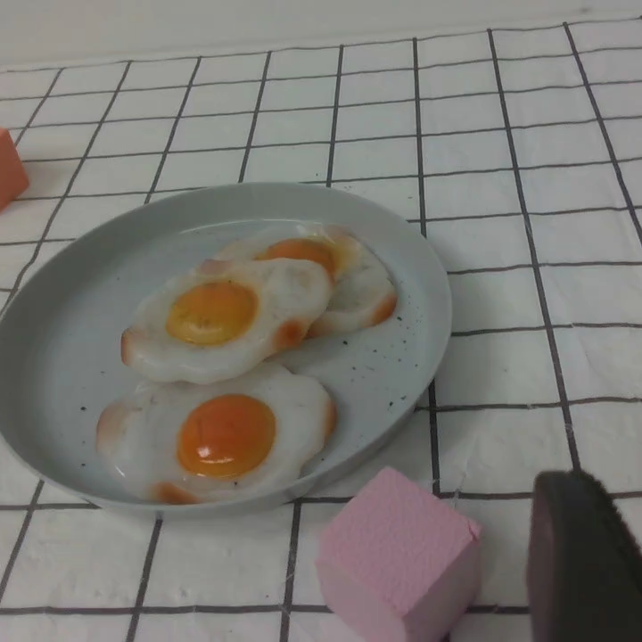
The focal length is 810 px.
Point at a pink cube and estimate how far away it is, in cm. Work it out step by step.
Location: (399, 554)
Edges: (331, 523), (464, 610)
Size in the image = √((464 − 331)² + (610 − 523)²) = 159 px
Actual size ≈ 4.7 cm
Depth = focal length × actual size / size in the image = 810 × 4.7 / 159 = 23.9 cm
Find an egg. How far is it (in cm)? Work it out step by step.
Location: (217, 316)
Edges: (130, 367), (322, 266)
Size in the image = √((322 − 130)² + (367 − 266)²) = 217 px
Actual size ≈ 8.8 cm
Depth = focal length × actual size / size in the image = 810 × 8.8 / 217 = 32.8 cm
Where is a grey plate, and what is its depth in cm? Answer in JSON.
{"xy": [47, 356], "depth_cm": 34.3}
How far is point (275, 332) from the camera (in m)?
0.315
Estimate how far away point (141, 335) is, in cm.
32.3
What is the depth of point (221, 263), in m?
0.360
